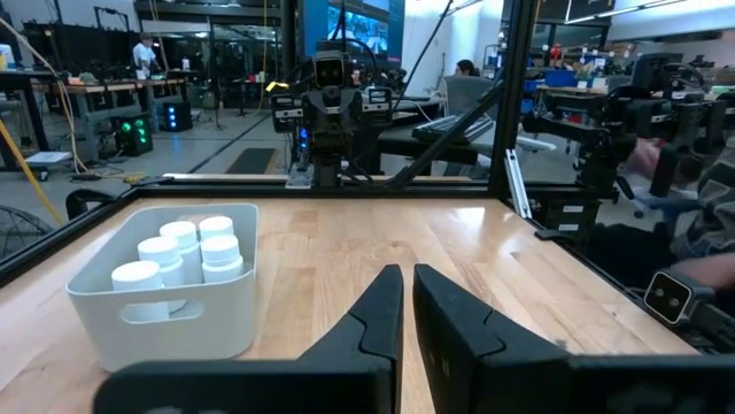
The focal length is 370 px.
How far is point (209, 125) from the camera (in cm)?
427.0
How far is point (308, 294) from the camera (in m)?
0.43
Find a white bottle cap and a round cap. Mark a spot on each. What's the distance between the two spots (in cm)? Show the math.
White bottle cap: at (221, 247), depth ≈ 37.5 cm
Round cap: at (179, 230), depth ≈ 39.9 cm
Offset in the image plane ≈ 5.7 cm
Depth offset = 39.9 - 37.5 = 2.4 cm
Total distance = √(offset in the image plane² + depth offset²) = √(5.7² + 2.4²) = 6.2 cm
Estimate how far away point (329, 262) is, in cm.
50.1
